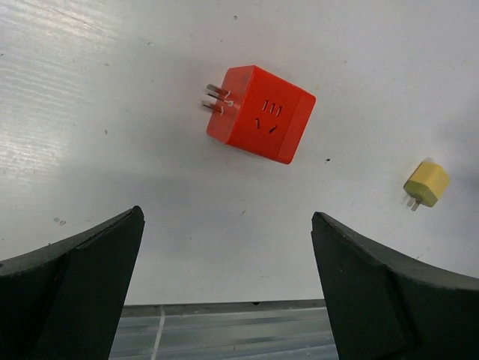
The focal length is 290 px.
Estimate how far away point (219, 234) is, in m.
0.302
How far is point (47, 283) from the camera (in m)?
0.076
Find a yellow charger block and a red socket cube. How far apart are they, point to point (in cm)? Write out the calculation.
Yellow charger block: pixel (426, 185), depth: about 36.1 cm
Red socket cube: pixel (262, 112), depth: about 21.4 cm
Difference in the image plane: about 22.4 cm
Depth difference = 36.1 - 21.4 = 14.7 cm
Total distance = sqrt(difference in the image plane^2 + depth difference^2) = sqrt(22.4^2 + 14.7^2) = 26.8 cm
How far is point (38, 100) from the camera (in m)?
0.211
